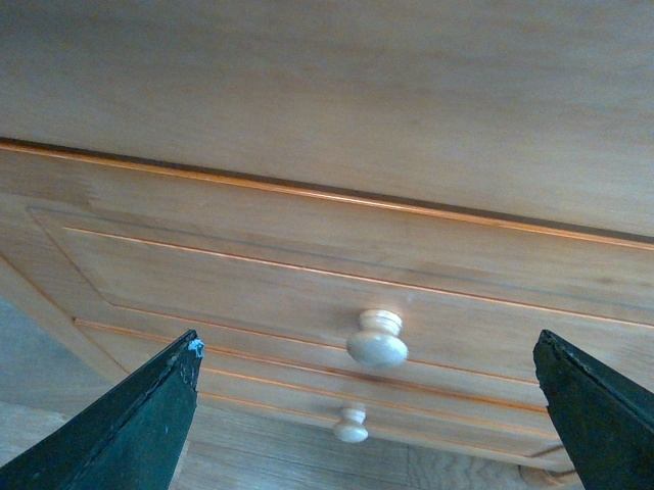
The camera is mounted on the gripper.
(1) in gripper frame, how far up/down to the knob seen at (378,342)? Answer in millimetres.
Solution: down by 41 millimetres
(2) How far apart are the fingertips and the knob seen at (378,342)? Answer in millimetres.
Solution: approx. 62 millimetres
